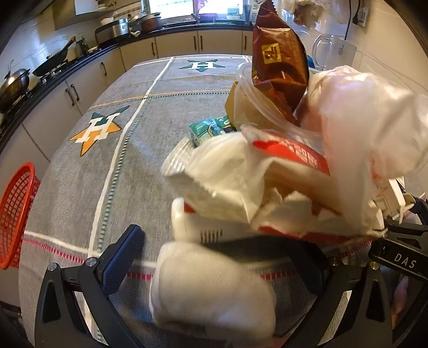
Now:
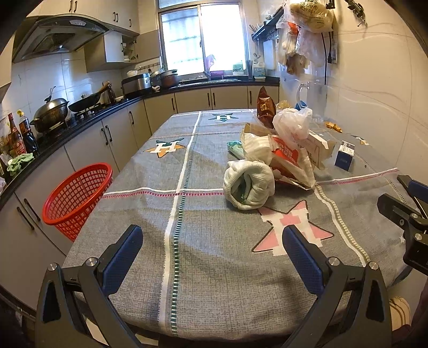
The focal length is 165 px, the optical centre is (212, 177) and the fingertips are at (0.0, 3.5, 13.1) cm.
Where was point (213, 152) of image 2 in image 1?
[163, 142]
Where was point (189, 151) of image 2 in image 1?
[123, 139]
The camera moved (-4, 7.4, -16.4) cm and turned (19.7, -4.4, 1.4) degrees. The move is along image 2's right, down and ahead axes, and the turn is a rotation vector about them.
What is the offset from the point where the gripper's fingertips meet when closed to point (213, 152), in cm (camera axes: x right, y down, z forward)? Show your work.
Match in image 1: (163, 142)
Lens distortion: small
Without the rotation = (163, 142) rotated by (-19.7, 4.4, -1.4) degrees = (177, 201)
Shift in y = 201 - 152 = 49 px
Pixels from centre = 201 - 177 = 24 px
Depth = (focal length × move down - pixels from centre × move ahead) / shift = (165 × 7.4 - 24 × (-16.4)) / 49 = (1221 - (-393.6)) / 49 = 1614.6 / 49 = 33.0 cm
Right of the camera ≈ 0.1 cm
Down from the camera ≈ -5.1 cm
Offset = (right, down, depth) - fingertips = (0.1, -5.1, 33.0) - (0.0, 3.5, 13.1) = (0.1, -8.6, 19.9) cm
Between the fingers? no
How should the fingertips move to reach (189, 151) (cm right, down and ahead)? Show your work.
Match in image 1: (123, 139)
Lens distortion: too large to triangulate
Depth by eye ≈ 34.5 cm
Right of the camera ≈ -4.9 cm
Down from the camera ≈ -5.7 cm
Offset = (right, down, depth) - fingertips = (-4.9, -5.7, 34.5) - (0.0, 3.5, 13.1) = (-4.9, -9.2, 21.4) cm
Between the fingers? no
